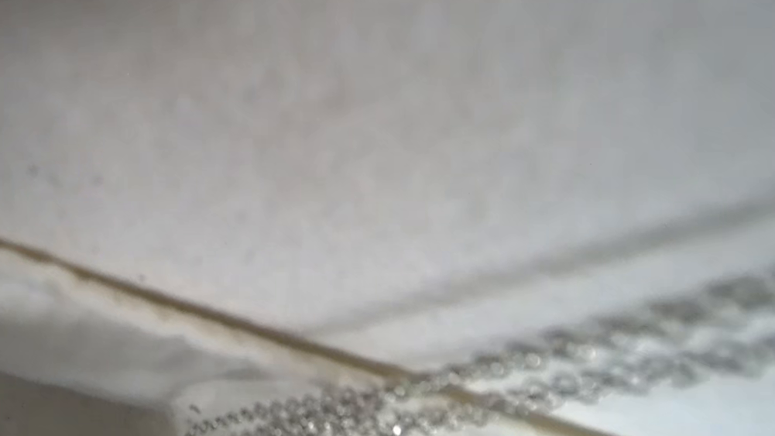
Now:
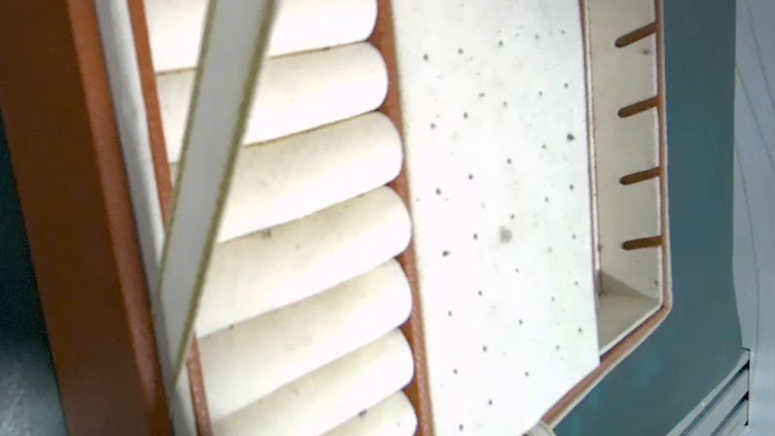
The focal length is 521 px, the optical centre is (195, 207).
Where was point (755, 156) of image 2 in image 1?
out of view
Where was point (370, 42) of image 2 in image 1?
out of view
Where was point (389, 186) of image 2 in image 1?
out of view
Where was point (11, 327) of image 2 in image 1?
out of view
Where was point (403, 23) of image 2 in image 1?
out of view
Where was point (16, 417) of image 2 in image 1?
out of view
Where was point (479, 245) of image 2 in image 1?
out of view
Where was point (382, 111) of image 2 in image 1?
out of view
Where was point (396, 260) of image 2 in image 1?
out of view
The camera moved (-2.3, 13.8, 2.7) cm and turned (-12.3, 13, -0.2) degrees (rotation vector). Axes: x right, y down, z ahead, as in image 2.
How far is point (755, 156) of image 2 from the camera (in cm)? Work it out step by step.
Same point in image 1: out of view, so can't triangulate
Depth by eye ≈ 47.1 cm
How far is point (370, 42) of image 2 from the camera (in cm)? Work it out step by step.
Same point in image 1: out of view, so can't triangulate
Depth by eye ≈ 12.3 cm
